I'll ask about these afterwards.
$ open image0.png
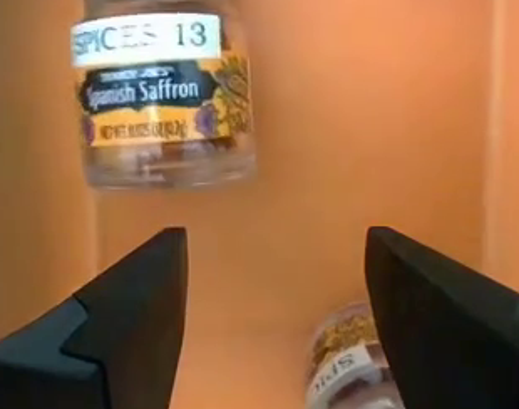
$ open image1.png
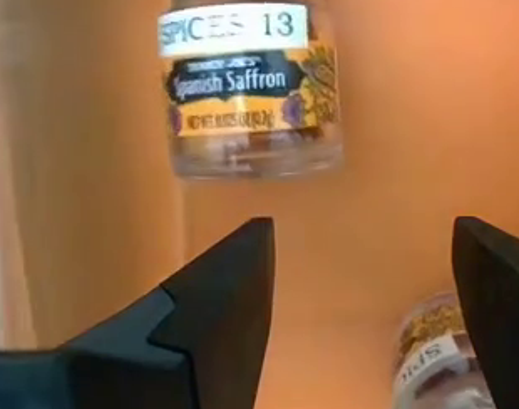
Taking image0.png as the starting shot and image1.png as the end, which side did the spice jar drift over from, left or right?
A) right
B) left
B
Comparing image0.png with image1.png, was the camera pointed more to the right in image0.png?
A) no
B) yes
B
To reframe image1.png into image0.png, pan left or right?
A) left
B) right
B
